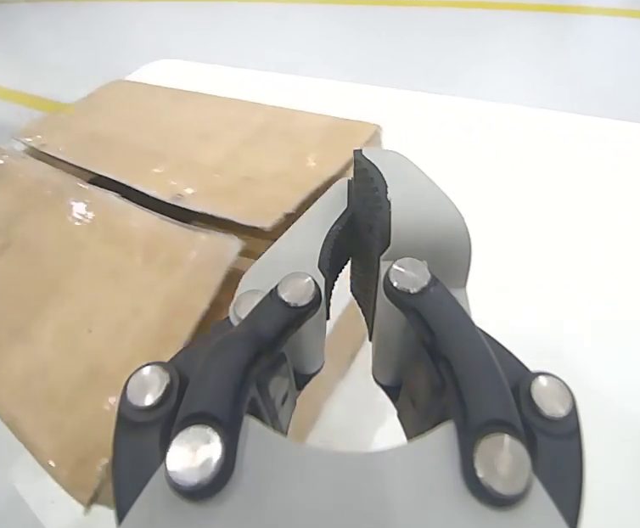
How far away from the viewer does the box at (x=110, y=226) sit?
About 24.7 centimetres.

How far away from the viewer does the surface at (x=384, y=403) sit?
About 32.2 centimetres.

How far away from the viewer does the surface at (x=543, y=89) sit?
About 137.4 centimetres.

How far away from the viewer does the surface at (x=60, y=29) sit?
About 303.5 centimetres.

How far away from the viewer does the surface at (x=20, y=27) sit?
About 330.0 centimetres.

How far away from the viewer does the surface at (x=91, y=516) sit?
About 33.5 centimetres.

